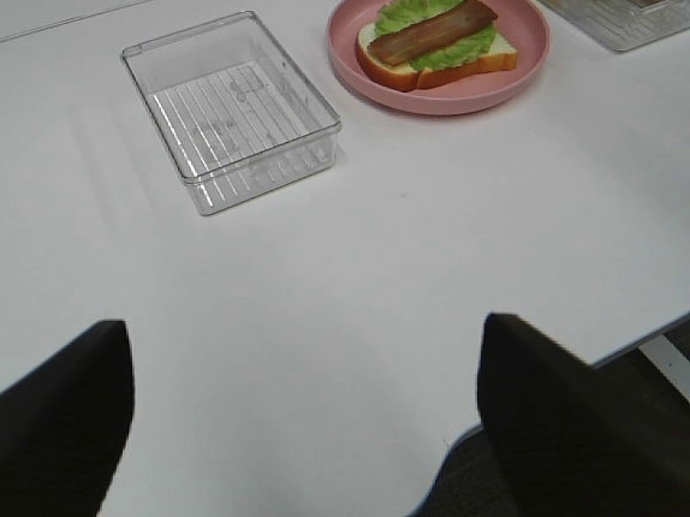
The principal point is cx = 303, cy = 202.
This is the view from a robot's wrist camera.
(1) so where's the brown bacon strip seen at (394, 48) relative to the camera? x, y, z please, in cm, axes x right, y down, z forward.
Solution: (8.5, -14.2, 55.0)
